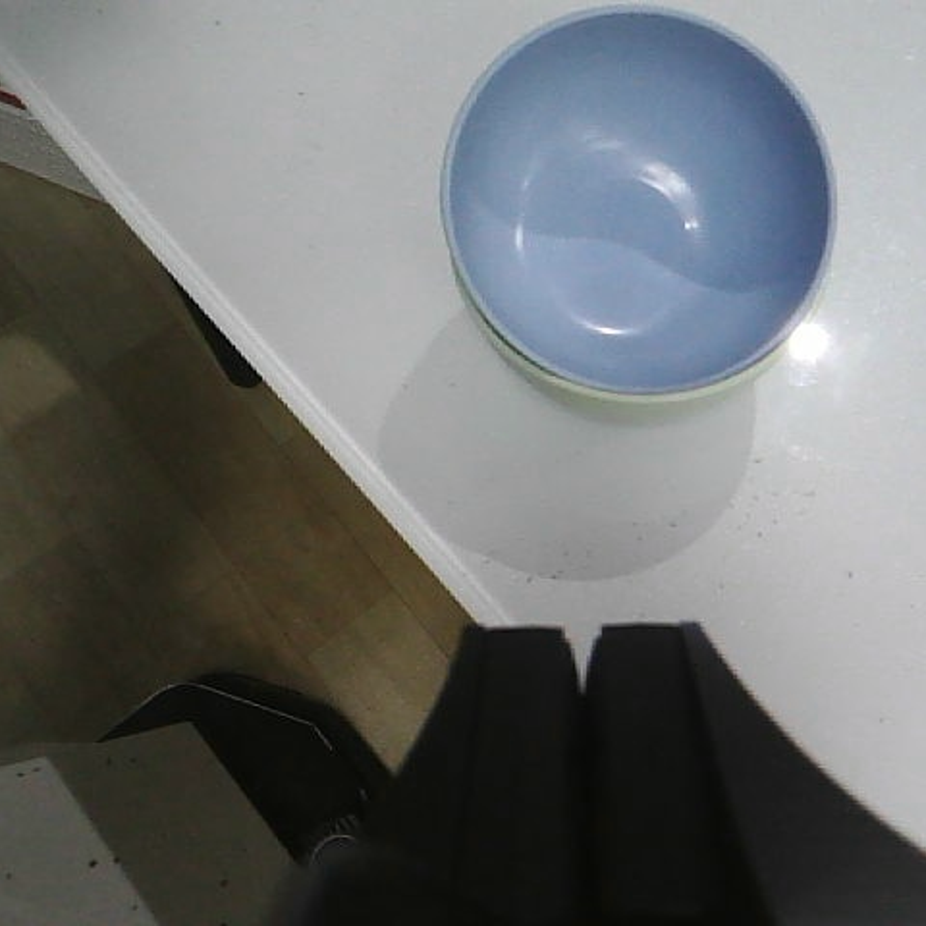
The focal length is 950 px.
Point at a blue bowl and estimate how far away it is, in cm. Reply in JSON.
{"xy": [637, 188], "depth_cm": 37.8}
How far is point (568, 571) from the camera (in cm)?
34.9
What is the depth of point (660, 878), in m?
0.076
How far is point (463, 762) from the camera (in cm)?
8.5
